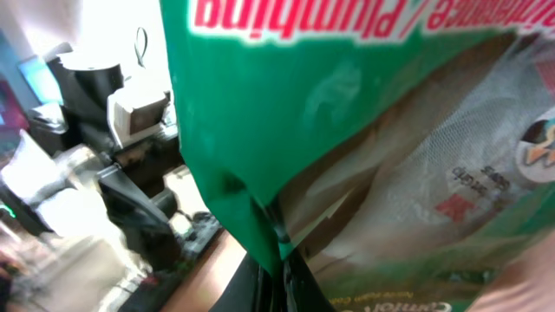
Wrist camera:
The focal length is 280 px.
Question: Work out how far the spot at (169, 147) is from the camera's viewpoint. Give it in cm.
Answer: about 31.4 centimetres

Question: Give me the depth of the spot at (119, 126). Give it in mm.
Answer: about 277 millimetres

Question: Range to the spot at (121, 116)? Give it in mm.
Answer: about 262 millimetres

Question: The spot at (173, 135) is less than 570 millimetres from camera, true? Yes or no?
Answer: yes

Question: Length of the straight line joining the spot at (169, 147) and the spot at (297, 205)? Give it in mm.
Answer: about 269 millimetres

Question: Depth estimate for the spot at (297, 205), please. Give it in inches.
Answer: about 3.0 inches

